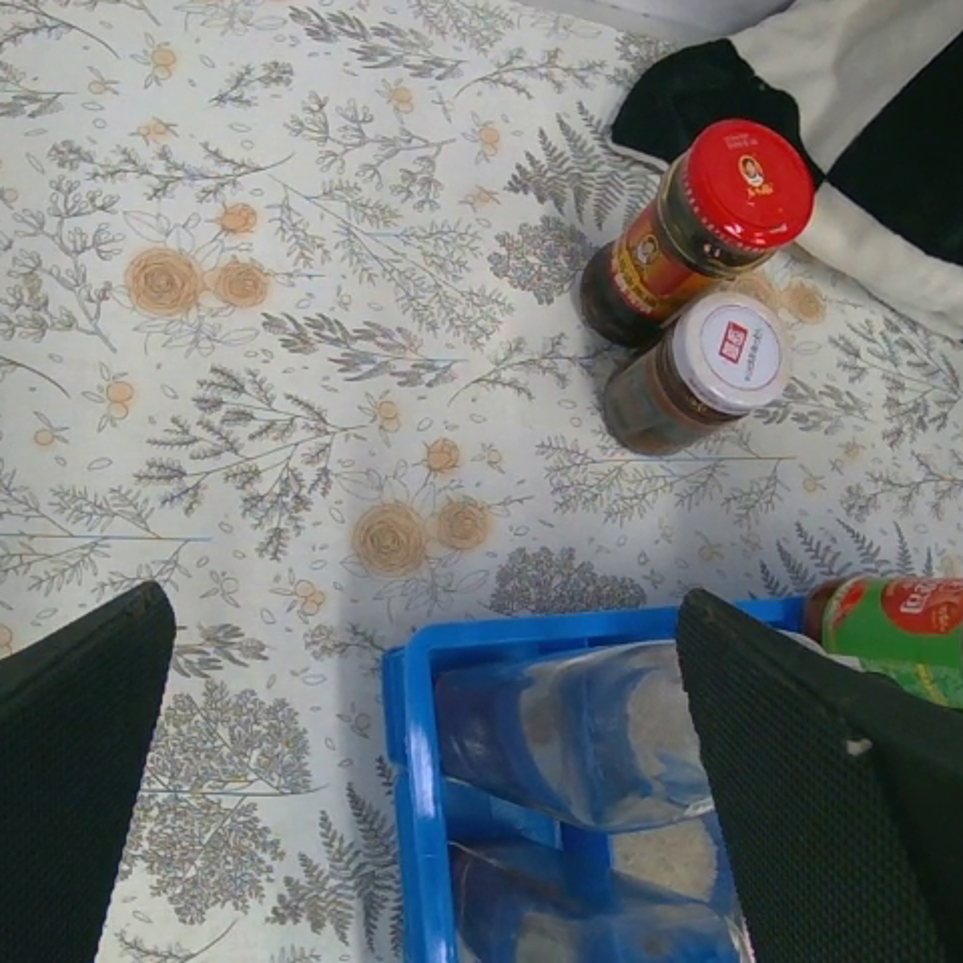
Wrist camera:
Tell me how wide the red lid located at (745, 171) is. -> About 6.5 centimeters
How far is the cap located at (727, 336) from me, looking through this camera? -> About 42.2 centimeters
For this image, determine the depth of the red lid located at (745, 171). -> About 39.7 centimeters
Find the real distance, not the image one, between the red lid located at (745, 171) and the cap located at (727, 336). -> About 7.6 centimeters
